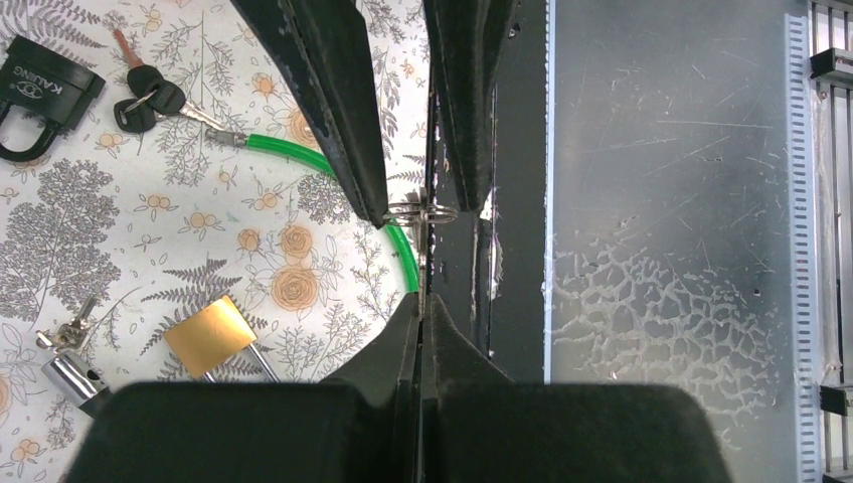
With 500 millimeters more along my pointing direction, would I still be short of the padlock at x=48, y=85? (Y/N)

N

The padlock at x=48, y=85 right of the gripper? (Y/N)

N

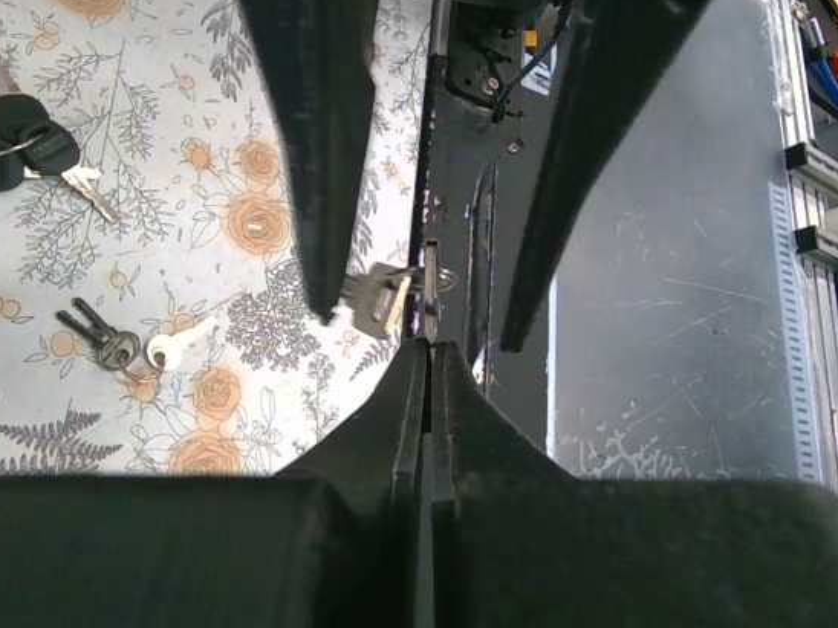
With 50 millimeters more along my pointing direction, would I still be short of the key at x=164, y=352? (Y/N)

Y

The key at x=164, y=352 right of the gripper? (Y/N)

N

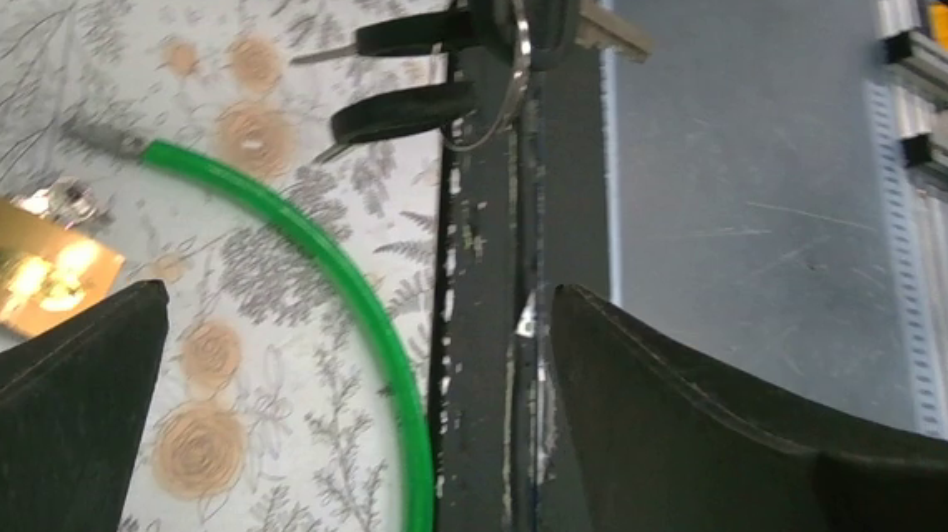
With 150 millimeters more along my pointing direction, would I still be short of the brass padlock at x=30, y=273? (Y/N)

N

The brass padlock at x=30, y=273 right of the gripper? (Y/N)

N

